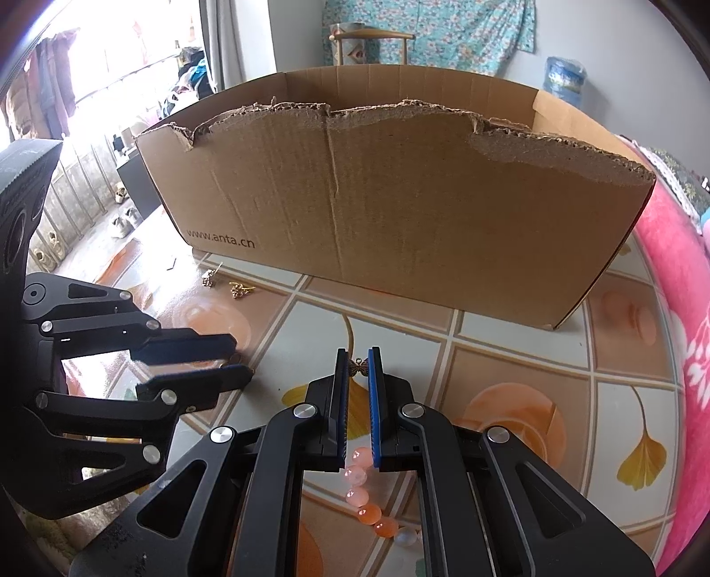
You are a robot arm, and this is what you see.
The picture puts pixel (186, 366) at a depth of 5.6 in.
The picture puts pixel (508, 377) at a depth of 5.2 in.
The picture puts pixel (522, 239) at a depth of 4.2 in.
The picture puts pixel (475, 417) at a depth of 4.7 in.
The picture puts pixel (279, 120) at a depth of 3.8 in.
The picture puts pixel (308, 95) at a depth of 10.9 in.
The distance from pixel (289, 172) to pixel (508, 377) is 6.2 in.
